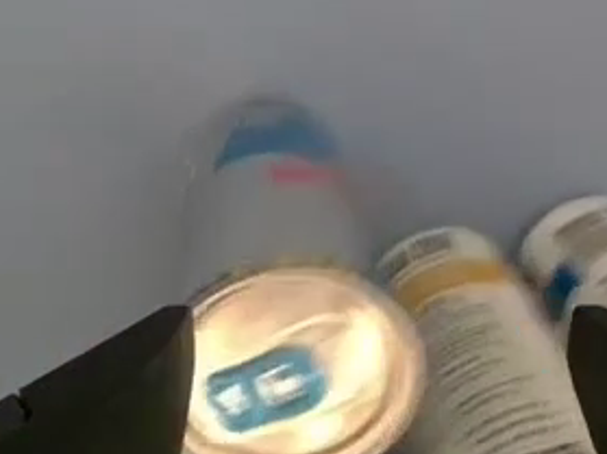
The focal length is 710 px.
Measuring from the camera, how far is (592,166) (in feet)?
0.90

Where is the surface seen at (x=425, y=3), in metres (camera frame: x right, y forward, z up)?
(0.042, 0.241, 0.078)

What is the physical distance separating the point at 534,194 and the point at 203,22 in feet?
0.47

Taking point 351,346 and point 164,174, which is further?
point 164,174

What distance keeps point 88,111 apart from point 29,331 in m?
0.10

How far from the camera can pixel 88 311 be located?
29.4cm

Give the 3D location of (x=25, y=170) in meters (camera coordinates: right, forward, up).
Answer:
(-0.104, 0.264, 0.021)

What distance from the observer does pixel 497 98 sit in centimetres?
25.9

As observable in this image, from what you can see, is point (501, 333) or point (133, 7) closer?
point (501, 333)

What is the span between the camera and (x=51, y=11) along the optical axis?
0.775 ft

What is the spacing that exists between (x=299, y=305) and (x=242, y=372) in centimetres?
1.8

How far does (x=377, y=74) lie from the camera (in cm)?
25.3

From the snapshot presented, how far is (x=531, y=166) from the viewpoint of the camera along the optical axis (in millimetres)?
272

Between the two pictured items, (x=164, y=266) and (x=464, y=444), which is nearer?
(x=464, y=444)

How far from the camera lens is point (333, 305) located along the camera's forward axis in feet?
0.46

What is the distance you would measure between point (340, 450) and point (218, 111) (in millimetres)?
149

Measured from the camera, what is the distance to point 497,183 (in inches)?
10.83
